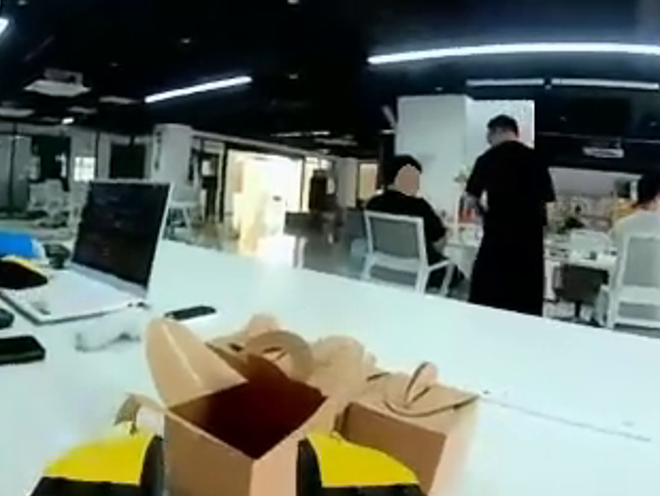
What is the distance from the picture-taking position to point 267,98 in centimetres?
530.1

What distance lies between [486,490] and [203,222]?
523.4cm

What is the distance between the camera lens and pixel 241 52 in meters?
4.42

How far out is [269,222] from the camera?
5486 mm

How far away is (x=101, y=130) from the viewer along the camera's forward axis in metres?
5.00

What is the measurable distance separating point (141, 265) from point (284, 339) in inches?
19.07

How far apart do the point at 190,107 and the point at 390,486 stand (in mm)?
5658

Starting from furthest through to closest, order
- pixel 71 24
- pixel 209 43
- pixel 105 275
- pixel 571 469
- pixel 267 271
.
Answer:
pixel 209 43, pixel 71 24, pixel 267 271, pixel 105 275, pixel 571 469

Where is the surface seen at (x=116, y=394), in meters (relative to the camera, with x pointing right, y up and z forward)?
(-0.246, -0.180, 0.469)

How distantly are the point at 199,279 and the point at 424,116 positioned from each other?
4.64 meters

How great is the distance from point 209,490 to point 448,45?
4.35m

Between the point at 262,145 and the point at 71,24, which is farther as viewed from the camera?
the point at 262,145

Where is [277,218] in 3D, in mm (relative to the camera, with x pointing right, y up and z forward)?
(-641, 368, 5504)

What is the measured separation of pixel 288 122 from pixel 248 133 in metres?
0.52

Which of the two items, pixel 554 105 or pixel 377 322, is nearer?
pixel 377 322

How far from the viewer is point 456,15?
3.29 meters

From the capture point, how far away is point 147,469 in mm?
84

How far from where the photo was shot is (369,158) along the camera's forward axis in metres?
5.73

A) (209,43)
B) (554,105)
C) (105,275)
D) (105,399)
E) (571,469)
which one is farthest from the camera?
(554,105)

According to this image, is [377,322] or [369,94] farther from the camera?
[369,94]

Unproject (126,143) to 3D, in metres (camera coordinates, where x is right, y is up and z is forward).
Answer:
(-2.528, 1.328, 5.115)

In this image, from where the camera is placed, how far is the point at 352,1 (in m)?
3.28

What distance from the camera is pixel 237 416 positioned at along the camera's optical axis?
1.244 ft
